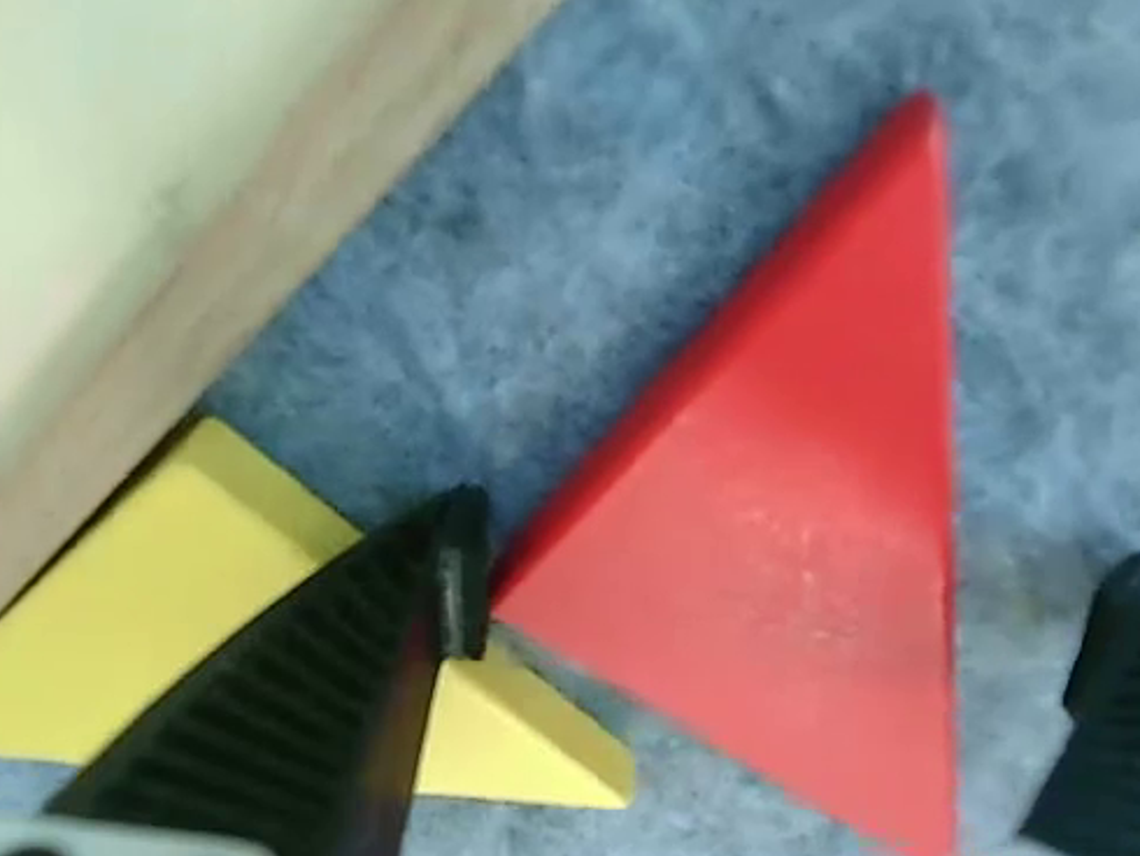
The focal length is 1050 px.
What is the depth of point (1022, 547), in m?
0.115
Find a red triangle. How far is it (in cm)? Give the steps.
Location: (829, 396)
Opposite edges: (564, 482), (955, 482)
Apparent size = 955 - 564 = 391 px
Physical size ≈ 3.8 cm
Depth = focal length × physical size / apparent size = 1050 × 3.8 / 391 = 10.2 cm
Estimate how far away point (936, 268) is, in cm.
8.9
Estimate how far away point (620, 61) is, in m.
0.091
